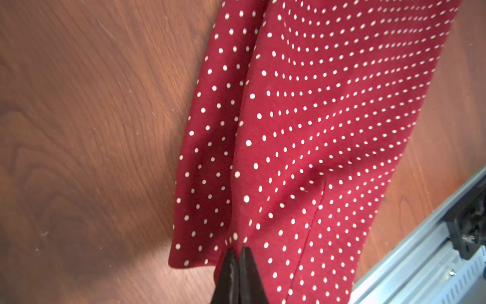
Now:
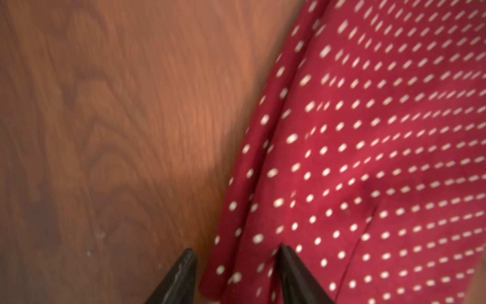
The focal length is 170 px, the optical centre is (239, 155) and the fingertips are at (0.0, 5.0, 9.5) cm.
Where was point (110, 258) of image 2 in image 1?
[56, 249]
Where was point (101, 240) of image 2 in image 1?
[45, 237]
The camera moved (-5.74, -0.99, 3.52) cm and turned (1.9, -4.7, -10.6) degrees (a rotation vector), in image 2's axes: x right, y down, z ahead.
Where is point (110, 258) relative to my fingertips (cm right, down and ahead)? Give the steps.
Match in image 1: (56, 249)
Lens distortion: small
Without the rotation = (56, 249) rotated by (-1.9, 4.7, 10.6) degrees = (68, 216)
Disparity in x = 68 − 110 = -42 px
Pixels from centre = 68 − 239 = -171 px
Depth = (focal length × move right − pixels from centre × move ahead) / disparity = (170 × (-5.74) − (-171) × 3.52) / (-42) = (-975.8 − (-601.92)) / (-42) = -373.88 / (-42) = 8.9 cm
Right of the camera ≈ -6.8 cm
Down from the camera ≈ 5.0 cm
From the fingertips = (right, down, depth) − fingertips = (-6.8, 5.0, 8.9) − (0.0, 5.0, 9.5) = (-6.8, 0.0, -0.6) cm
Between the fingers? no
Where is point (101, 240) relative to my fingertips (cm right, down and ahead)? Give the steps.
Match in image 1: (45, 237)
Lens distortion: small
Without the rotation = (45, 237) rotated by (-1.9, 4.7, 10.6) degrees = (61, 203)
Disparity in x = 61 − 101 = -40 px
Pixels from centre = 61 − 239 = -178 px
Depth = (focal length × move right − pixels from centre × move ahead) / disparity = (170 × (-5.74) − (-178) × 3.52) / (-40) = (-975.8 − (-626.56)) / (-40) = -349.24 / (-40) = 8.7 cm
Right of the camera ≈ -7.1 cm
Down from the camera ≈ 4.1 cm
From the fingertips = (right, down, depth) − fingertips = (-7.1, 4.1, 8.7) − (0.0, 5.0, 9.5) = (-7.1, -0.9, -0.8) cm
Between the fingers? no
